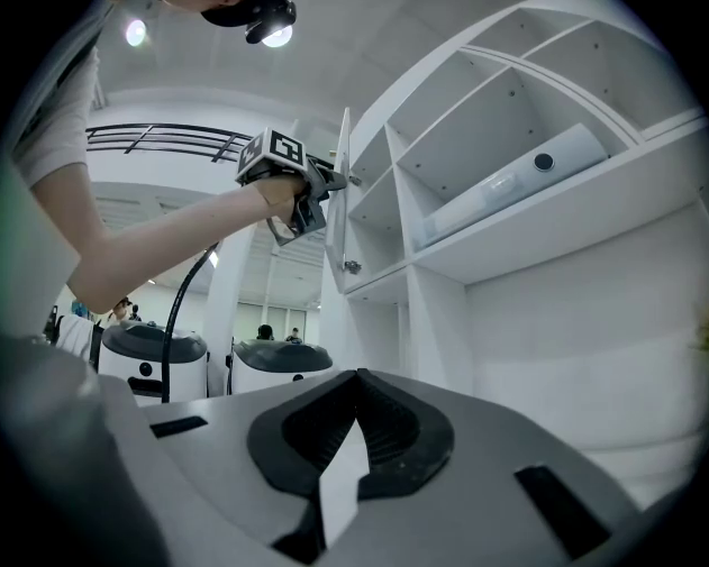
Question: Find the distance between pixel (333, 294) and the camera.
Answer: In this image, the depth of pixel (333, 294) is roughly 128 centimetres.

Question: From this vantage point, how far off is pixel (480, 219)?
Answer: From the viewpoint of this photo, pixel (480, 219) is 20 centimetres away.

Question: From this vantage point, how far off is pixel (455, 148)?
Answer: Relative to the camera, pixel (455, 148) sits at a depth of 34 centimetres.

Question: Along the viewing direction, how far away is pixel (393, 310)?
Answer: The estimated depth of pixel (393, 310) from the camera is 60 centimetres.

